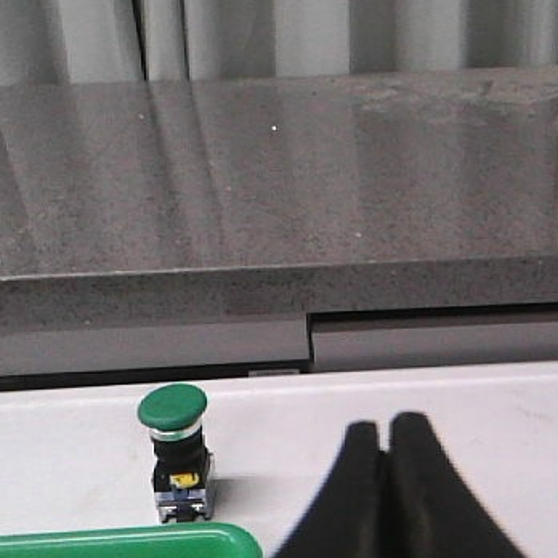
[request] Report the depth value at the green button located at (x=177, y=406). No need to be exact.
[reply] I'd estimate 45 cm.
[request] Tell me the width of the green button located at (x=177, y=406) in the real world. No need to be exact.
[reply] About 4 cm, judging by the image.
